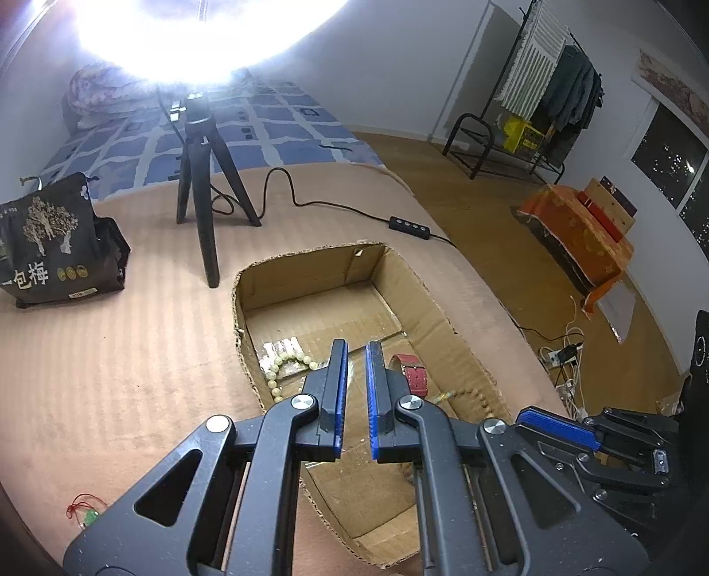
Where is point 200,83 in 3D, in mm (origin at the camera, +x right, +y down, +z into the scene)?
(-143, -181, 172)

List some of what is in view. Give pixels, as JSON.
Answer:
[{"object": "snack bag", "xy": [49, 239]}]

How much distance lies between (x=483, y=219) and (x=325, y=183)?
1.08m

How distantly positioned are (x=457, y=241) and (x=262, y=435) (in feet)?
3.68

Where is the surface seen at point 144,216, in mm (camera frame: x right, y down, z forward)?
(-314, -94, 309)

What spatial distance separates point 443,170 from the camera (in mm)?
1530

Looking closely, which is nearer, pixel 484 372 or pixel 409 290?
pixel 484 372

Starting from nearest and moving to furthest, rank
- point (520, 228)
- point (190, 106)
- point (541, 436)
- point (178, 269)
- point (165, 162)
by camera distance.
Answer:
1. point (541, 436)
2. point (190, 106)
3. point (178, 269)
4. point (165, 162)
5. point (520, 228)

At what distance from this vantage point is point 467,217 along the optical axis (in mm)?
1227

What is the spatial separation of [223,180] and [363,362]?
36.6cm

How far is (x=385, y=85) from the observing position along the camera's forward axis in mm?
1383

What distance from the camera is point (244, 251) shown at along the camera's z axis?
320mm

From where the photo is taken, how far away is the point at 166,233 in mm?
304

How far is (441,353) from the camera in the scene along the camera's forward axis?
0.25m

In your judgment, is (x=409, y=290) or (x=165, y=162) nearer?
(x=409, y=290)

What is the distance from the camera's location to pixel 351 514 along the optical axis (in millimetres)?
161

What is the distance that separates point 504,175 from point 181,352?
91.50 inches

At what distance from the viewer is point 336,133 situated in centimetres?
67.9
